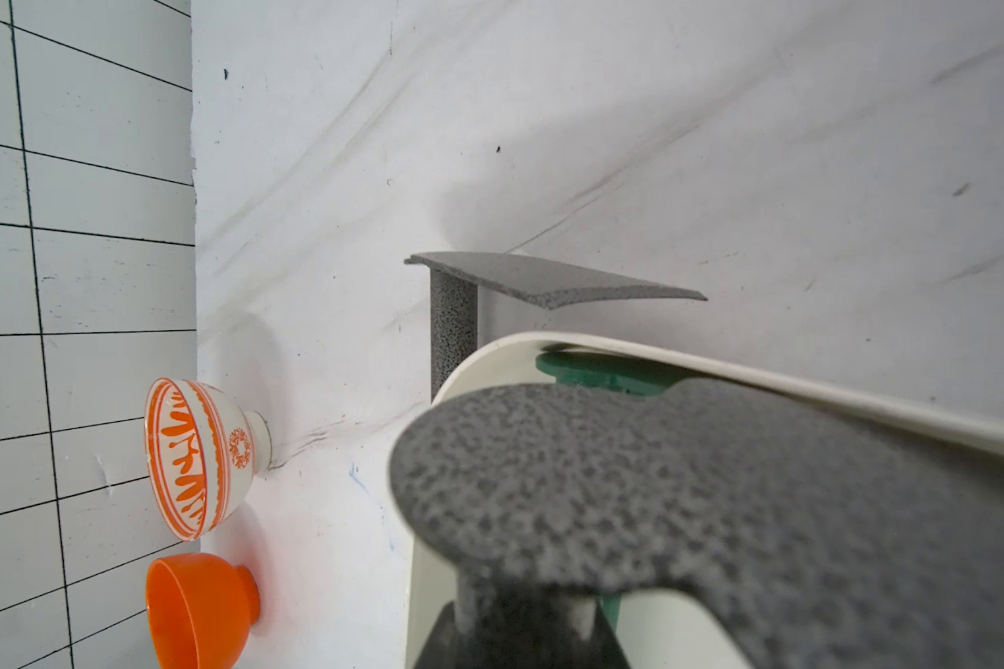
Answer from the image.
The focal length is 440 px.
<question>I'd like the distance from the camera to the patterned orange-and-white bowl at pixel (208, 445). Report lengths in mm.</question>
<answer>The camera is 300 millimeters from the patterned orange-and-white bowl at pixel (208, 445).</answer>
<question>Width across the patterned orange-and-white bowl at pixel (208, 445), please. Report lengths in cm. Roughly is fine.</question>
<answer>Somewhere near 10 centimeters.</answer>
